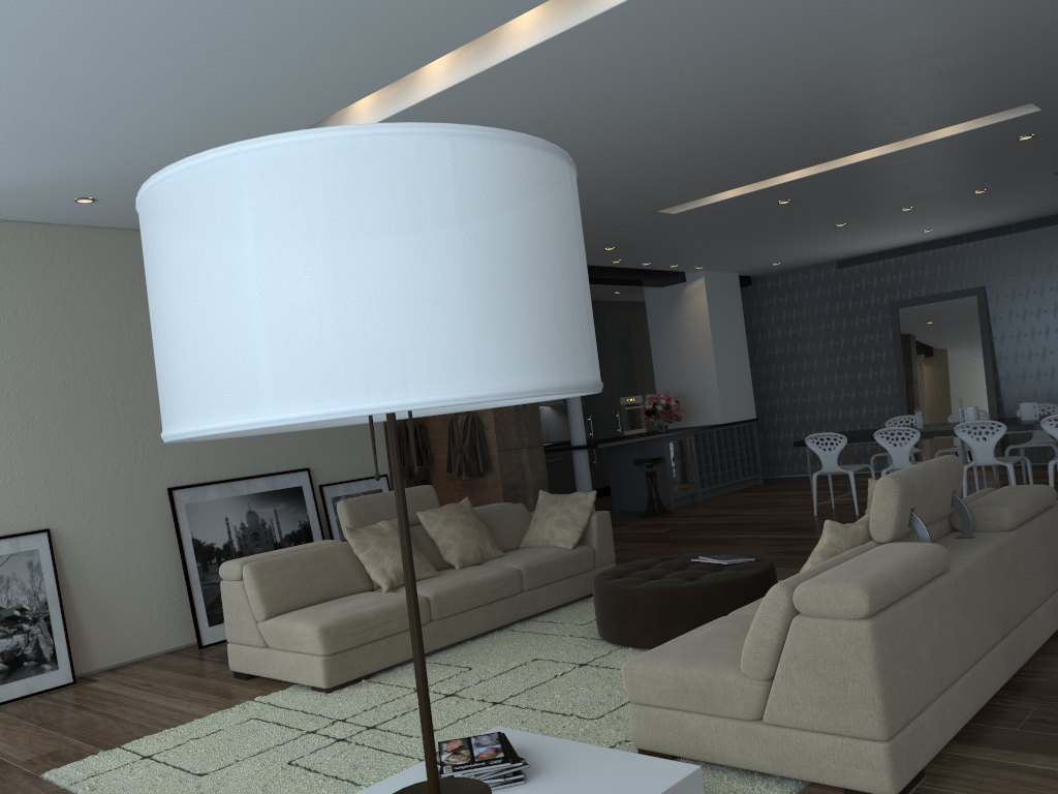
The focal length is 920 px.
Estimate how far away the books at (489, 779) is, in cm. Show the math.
Edges: (454, 777), (523, 772)
Physical size ≈ 22.8 cm
Size in the image = sqrt((523 - 454)^2 + (777 - 772)^2) = 69 px
Depth = focal length * physical size / size in the image = 920 * 22.8 / 69 = 304.0 cm
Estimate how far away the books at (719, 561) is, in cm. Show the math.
Edges: (691, 559), (754, 562)
Physical size ≈ 36.5 cm
Size in the image = sqrt((754 - 691)^2 + (562 - 559)^2) = 63 px
Depth = focal length * physical size / size in the image = 920 * 36.5 / 63 = 533.0 cm
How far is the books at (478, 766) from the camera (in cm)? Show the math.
Edges: (438, 765), (527, 765)
Physical size ≈ 29.0 cm
Size in the image = 527 - 438 = 89 px
Depth = focal length * physical size / size in the image = 920 * 29.0 / 89 = 299.8 cm
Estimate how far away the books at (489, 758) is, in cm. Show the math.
Edges: (451, 774), (527, 764)
Physical size ≈ 25.2 cm
Size in the image = sqrt((527 - 451)^2 + (774 - 764)^2) = 77 px
Depth = focal length * physical size / size in the image = 920 * 25.2 / 77 = 301.1 cm
